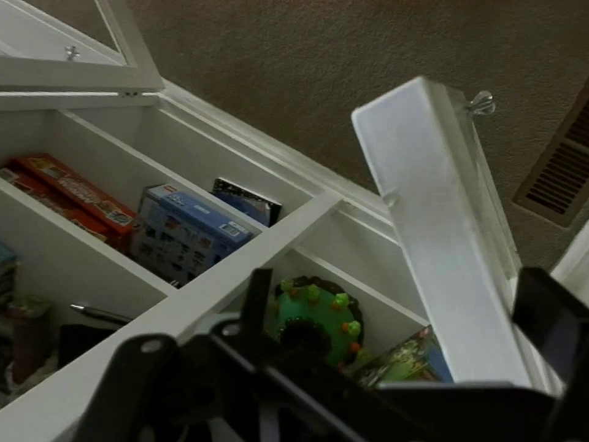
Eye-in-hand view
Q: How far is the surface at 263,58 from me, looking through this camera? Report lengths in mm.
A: 1126 mm
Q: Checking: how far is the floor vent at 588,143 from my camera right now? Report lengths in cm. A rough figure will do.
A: 94 cm
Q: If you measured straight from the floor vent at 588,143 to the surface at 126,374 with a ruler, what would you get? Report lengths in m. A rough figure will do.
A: 1.09 m
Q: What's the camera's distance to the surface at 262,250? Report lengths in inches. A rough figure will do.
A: 27 in
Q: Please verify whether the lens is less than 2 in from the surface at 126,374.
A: no
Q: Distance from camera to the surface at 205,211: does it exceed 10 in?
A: yes
